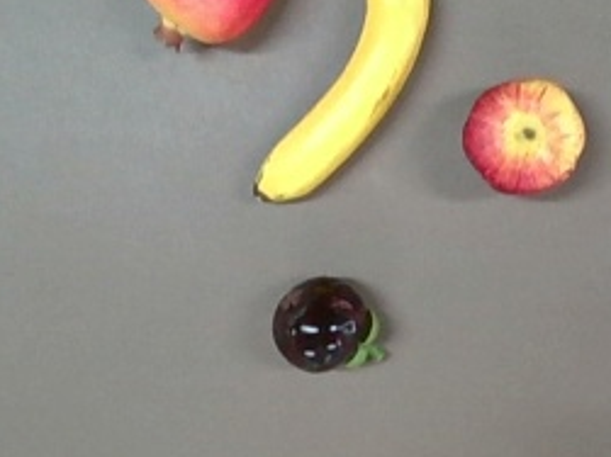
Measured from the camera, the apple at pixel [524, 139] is 21.4 inches away.
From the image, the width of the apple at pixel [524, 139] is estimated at 2.8 inches.
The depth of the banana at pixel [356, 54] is 22.4 inches.
